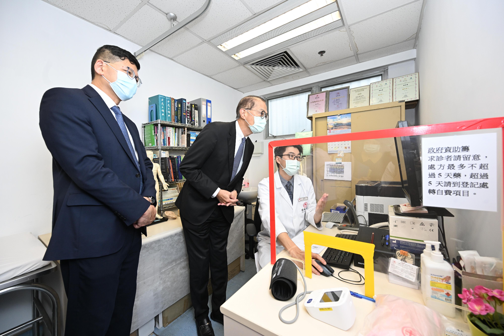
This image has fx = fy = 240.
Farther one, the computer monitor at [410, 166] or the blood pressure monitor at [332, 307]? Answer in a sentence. Checking the computer monitor at [410, 166] against the blood pressure monitor at [332, 307], the farther from the camera turns out to be the computer monitor.
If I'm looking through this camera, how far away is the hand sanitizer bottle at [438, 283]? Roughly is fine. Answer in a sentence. The camera sees the hand sanitizer bottle at [438, 283] at a depth of 768 mm.
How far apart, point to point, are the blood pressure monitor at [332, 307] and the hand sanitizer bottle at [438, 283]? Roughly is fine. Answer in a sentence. The straight-line distance between the blood pressure monitor at [332, 307] and the hand sanitizer bottle at [438, 283] is 351 mm.
